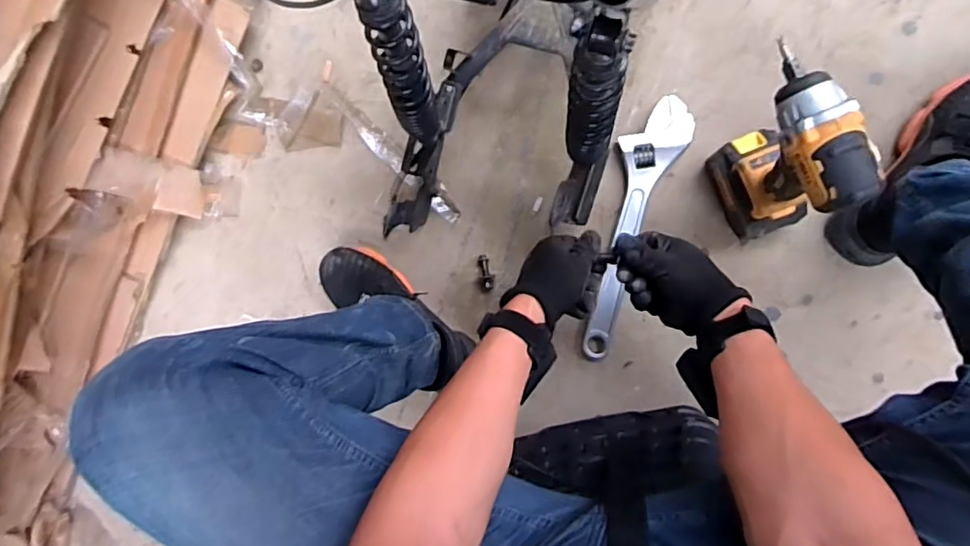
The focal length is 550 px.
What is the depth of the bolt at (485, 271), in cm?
78.6
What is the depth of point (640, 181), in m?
0.743
